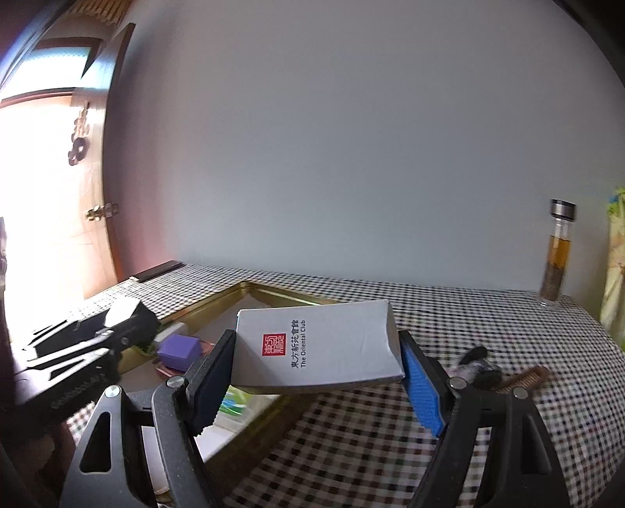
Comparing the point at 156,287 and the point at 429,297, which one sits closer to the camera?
the point at 429,297

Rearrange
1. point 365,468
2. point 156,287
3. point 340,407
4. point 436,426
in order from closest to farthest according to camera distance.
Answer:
point 436,426 < point 365,468 < point 340,407 < point 156,287

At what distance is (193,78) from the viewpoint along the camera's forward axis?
1.555 ft

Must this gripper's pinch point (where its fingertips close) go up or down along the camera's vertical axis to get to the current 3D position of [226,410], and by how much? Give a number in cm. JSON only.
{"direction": "down", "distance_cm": 7.6}

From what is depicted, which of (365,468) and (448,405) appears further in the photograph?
(365,468)

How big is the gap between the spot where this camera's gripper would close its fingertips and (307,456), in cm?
11.3

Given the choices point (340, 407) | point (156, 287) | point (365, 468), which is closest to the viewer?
point (365, 468)

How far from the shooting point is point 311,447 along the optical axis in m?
0.154

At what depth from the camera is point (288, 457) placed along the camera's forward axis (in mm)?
144

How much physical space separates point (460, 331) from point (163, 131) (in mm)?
923

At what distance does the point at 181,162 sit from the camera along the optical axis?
57.2 cm

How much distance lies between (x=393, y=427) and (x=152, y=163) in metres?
0.906

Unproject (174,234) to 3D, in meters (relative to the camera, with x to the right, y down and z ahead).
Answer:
(-0.446, -0.107, 0.657)

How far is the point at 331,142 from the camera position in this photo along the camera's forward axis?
1.421ft

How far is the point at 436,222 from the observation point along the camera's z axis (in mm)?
415

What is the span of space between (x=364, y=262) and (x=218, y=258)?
391mm

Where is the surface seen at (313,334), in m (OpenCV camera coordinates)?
(-0.001, 0.029, 0.104)

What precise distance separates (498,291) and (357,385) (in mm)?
476

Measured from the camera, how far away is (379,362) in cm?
9.2

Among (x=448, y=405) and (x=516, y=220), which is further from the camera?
(x=516, y=220)

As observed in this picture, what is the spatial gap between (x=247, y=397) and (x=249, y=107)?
57.6 centimetres

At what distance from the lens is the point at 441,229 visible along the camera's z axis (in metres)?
0.415

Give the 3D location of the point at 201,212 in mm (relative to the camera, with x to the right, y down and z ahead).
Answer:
(-317, -154, 596)

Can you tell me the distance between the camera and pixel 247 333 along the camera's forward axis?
0.106 m

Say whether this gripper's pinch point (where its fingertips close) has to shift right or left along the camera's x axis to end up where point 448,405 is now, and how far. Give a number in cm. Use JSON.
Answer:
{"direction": "right", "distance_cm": 4.3}

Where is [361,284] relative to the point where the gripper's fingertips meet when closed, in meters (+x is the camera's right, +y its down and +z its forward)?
(0.090, -0.003, 0.341)

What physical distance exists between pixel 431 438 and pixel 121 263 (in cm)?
107.8
